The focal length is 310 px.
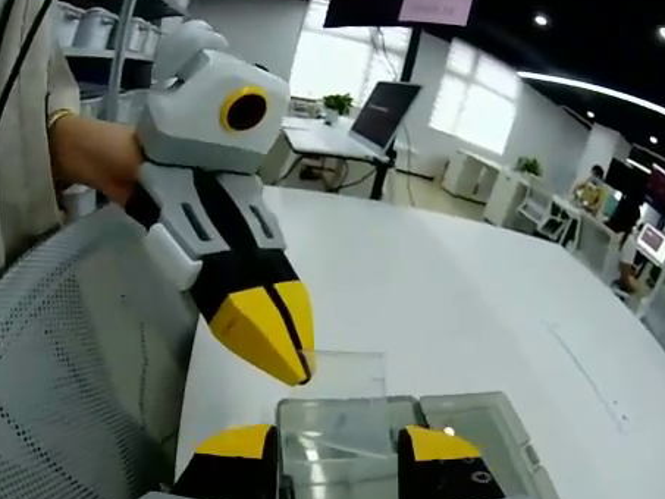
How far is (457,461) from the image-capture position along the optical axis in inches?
2.71

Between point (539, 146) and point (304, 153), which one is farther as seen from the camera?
point (539, 146)

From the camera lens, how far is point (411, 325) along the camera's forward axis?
391 millimetres

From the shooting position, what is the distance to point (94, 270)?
0.197m

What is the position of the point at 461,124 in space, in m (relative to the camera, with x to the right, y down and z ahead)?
(2.108, -2.151, 4.571)

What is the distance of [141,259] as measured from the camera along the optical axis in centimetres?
25.4

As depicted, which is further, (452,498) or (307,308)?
(307,308)

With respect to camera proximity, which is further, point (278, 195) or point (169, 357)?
point (278, 195)

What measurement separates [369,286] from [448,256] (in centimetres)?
25.2

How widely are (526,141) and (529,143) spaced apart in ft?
0.250

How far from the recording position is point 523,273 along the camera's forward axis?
0.647 meters

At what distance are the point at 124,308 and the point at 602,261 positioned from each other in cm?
225.8

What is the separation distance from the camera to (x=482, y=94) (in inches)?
171.47

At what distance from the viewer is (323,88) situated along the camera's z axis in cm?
425.1

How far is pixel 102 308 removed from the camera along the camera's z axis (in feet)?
0.670

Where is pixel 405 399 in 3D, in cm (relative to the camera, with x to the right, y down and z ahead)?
(6.1, 12.2, 22.8)

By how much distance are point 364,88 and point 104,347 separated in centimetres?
488.1

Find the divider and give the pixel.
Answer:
[350,373]

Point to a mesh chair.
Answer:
(43, 388)
